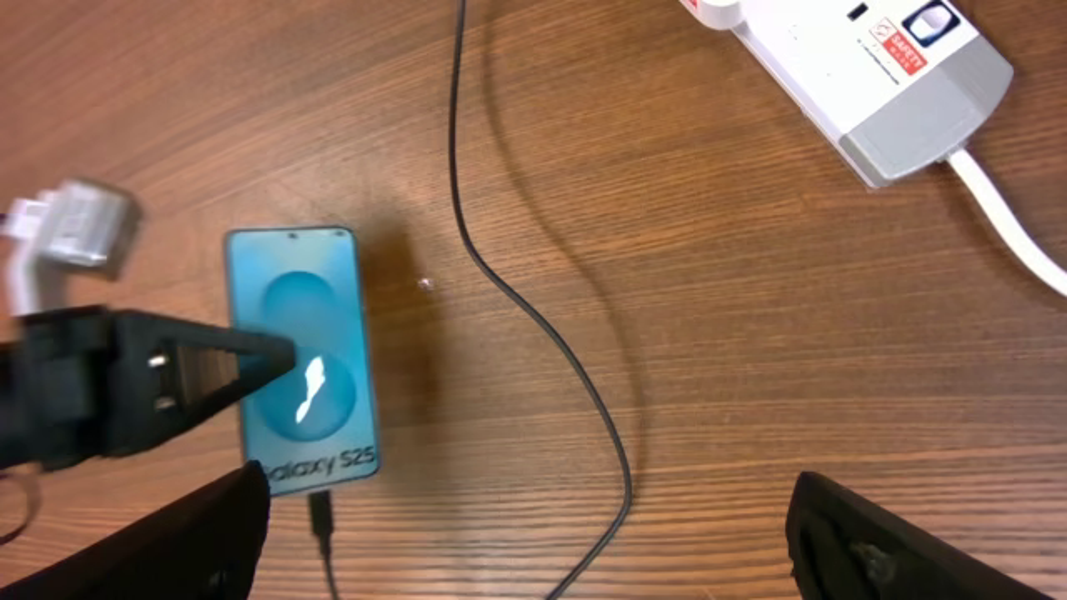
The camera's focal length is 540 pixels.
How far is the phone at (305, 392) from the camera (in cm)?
29.6
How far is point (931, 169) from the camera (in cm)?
25.0
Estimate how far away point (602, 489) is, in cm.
30.7
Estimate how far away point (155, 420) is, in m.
0.241
